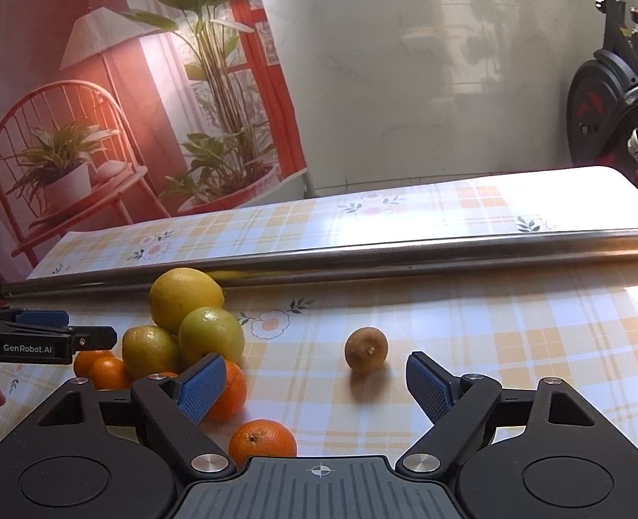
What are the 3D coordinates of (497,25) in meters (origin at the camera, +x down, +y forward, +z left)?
(-0.824, 0.942, -0.621)

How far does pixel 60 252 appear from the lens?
0.521 meters

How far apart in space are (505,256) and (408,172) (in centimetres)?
119.4

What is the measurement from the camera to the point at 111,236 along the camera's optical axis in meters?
0.500

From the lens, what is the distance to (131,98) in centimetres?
78.9

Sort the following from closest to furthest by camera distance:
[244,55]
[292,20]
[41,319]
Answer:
[41,319], [244,55], [292,20]

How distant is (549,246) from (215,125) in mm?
952

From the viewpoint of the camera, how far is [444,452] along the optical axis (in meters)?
0.059

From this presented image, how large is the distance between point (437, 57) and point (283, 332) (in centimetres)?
119.7

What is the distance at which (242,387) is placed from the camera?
20.9 centimetres

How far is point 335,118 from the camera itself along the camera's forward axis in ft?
4.158

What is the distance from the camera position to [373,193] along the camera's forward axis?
1.352ft

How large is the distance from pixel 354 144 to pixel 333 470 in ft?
4.465

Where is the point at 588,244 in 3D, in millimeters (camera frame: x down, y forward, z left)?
(-14, 227, -214)

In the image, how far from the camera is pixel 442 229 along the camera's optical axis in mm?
319

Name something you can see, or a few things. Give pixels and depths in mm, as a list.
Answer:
- lone brown fruit [365, 349]: 210 mm

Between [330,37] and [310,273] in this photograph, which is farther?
[330,37]

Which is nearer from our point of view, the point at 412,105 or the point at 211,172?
the point at 211,172
